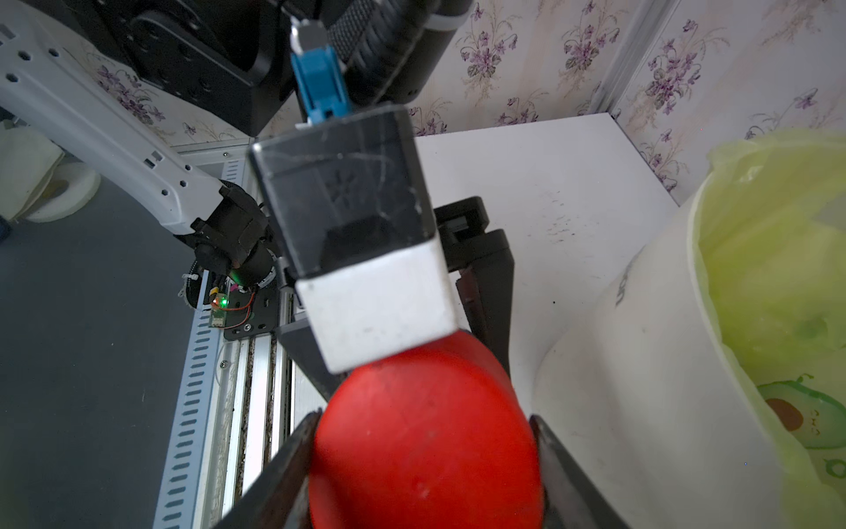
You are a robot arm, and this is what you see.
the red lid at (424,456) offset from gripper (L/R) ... left by 1 mm
